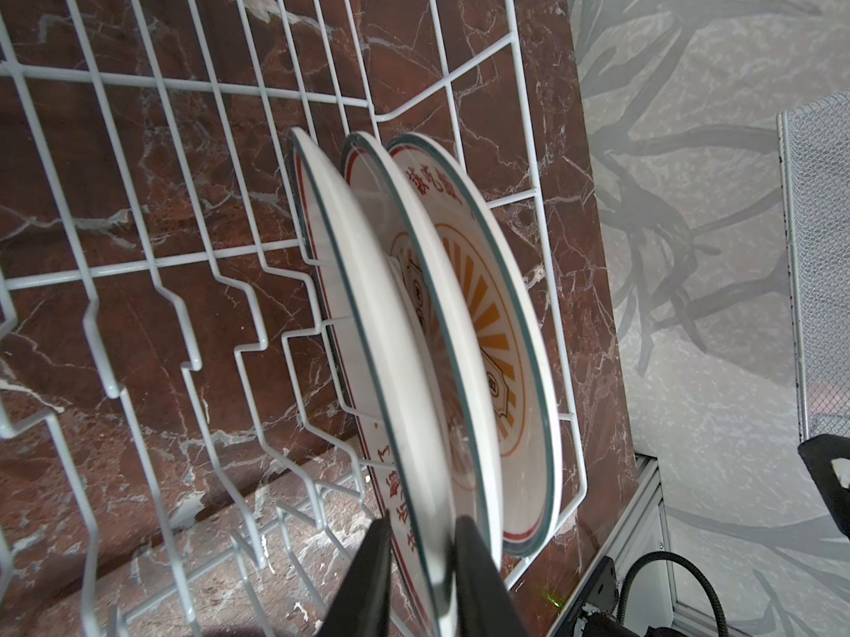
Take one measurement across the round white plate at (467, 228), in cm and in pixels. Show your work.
Physical span ≈ 13.5 cm
Opposite edges: (435, 142), (550, 535)
Span in pixels = √((550 − 435)² + (535 − 142)²) = 409 px
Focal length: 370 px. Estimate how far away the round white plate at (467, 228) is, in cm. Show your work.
Distance from the camera = focal length × physical span ÷ span in pixels = 370 × 13.5 ÷ 409 = 12.2 cm
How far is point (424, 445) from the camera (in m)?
0.080
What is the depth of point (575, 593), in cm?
47.6
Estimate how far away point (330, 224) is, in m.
0.086
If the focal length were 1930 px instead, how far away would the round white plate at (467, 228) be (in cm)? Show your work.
Distance from the camera = focal length × physical span ÷ span in pixels = 1930 × 13.5 ÷ 409 = 63.7 cm
